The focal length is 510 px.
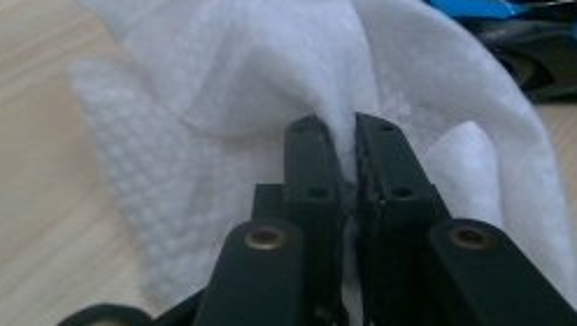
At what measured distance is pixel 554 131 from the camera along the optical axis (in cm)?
13.8

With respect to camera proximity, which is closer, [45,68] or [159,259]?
[159,259]

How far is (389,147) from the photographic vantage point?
8.3 cm

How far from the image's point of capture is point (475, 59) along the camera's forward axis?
9.8 cm

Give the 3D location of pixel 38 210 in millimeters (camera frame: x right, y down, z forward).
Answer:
(-56, 11, 114)

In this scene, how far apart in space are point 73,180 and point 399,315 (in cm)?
8.0

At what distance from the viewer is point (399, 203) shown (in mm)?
72

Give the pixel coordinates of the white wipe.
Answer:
(264, 45)

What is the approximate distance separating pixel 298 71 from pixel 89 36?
78 millimetres

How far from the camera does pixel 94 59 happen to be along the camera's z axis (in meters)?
0.132

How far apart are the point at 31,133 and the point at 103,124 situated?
0.028 metres

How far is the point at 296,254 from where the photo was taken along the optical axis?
0.066m

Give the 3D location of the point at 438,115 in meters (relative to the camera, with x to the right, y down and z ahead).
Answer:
(0.030, -0.010, 0.100)

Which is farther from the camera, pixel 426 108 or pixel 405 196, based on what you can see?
pixel 426 108

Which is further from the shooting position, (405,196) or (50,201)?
(50,201)

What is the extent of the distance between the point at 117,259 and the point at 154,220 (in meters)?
0.017

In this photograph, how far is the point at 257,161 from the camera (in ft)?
0.327

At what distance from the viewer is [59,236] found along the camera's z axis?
0.368ft
